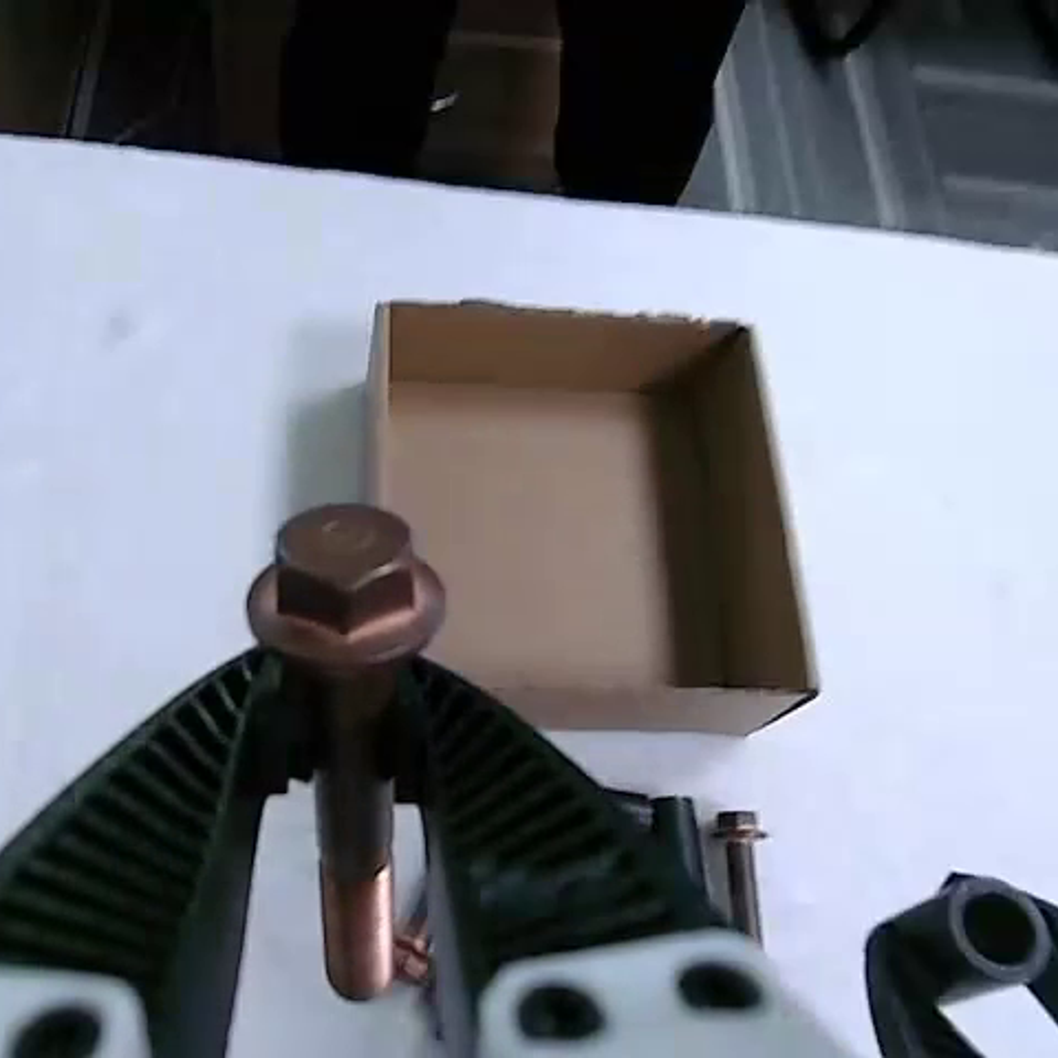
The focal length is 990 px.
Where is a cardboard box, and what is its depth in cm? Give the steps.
Location: (576, 461)
Opposite edges: (592, 316), (592, 726)
Size in the image = 726 - 316 = 410 px
Actual size ≈ 17.1 cm
Depth = focal length · actual size / size in the image = 990 · 17.1 / 410 = 41.3 cm
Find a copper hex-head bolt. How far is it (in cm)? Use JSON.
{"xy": [344, 605], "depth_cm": 11.3}
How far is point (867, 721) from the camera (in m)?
0.400
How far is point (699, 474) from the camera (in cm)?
44.8
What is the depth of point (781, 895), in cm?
36.3
